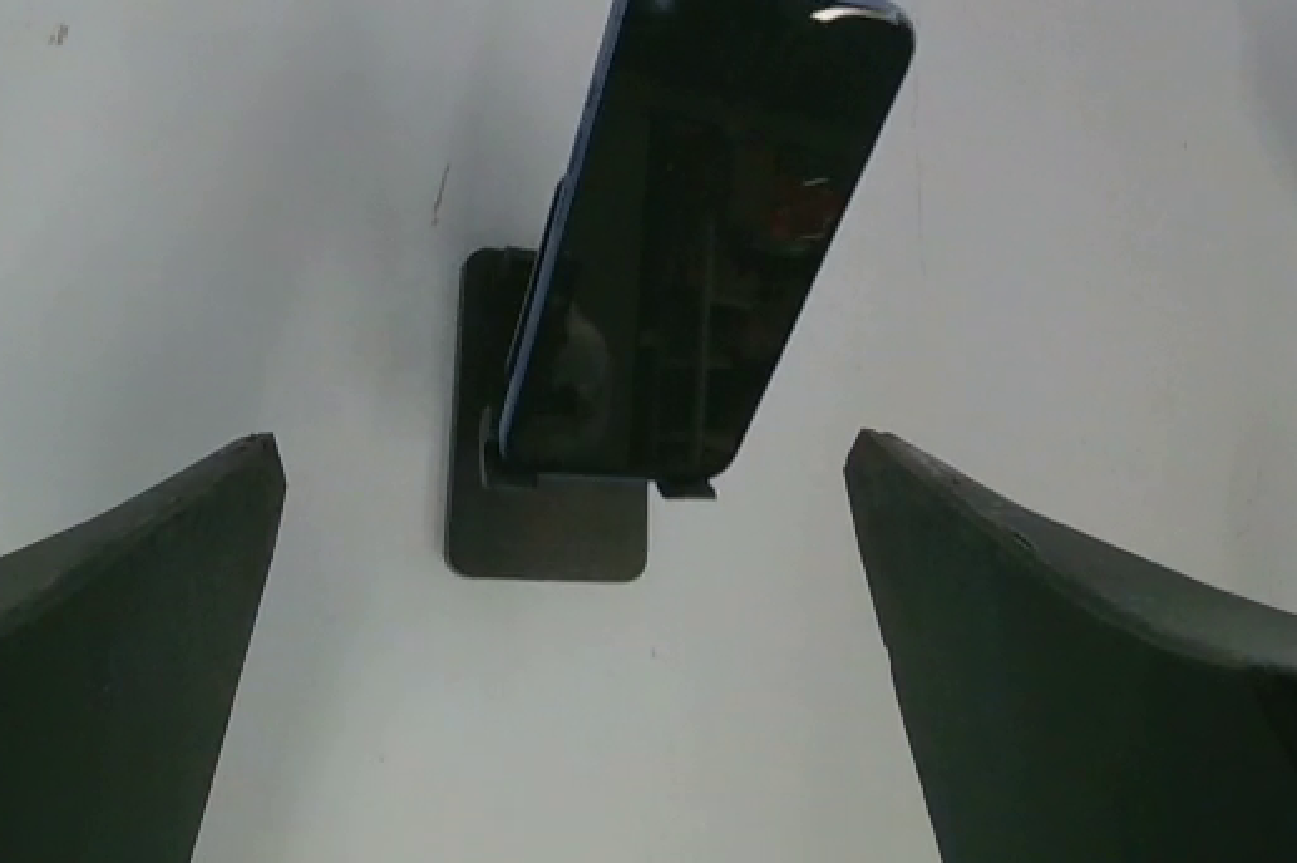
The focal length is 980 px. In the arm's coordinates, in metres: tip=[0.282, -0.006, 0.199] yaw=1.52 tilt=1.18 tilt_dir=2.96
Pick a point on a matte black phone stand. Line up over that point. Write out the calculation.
Matte black phone stand: at (518, 525)
Going straight down, the gripper lands at: (399, 524)
Error right in the image ≈ 0.040 m
Error up in the image ≈ 0.000 m
Image right, in the arm's axes = (cos(yaw), sin(yaw)) = (cos(1.52), sin(1.52)) = (0.051, 0.999)
Image up, in the arm's axes = (-sin(yaw), cos(yaw)) = (-0.999, 0.051)
Move = error right × image right + error up × image up = 0.040 × (0.051, 0.999) + 0.000 × (-0.999, 0.051) = (0.002, 0.040) m
Goal = tip + move = (0.282, -0.006) + (0.002, 0.040) = (0.284, 0.034) m
Length of the move = √(0.002² + 0.040²) = 0.040 m
Lined up before moving (within 0.02 m)? 0.040 ≥ 0.02, so no
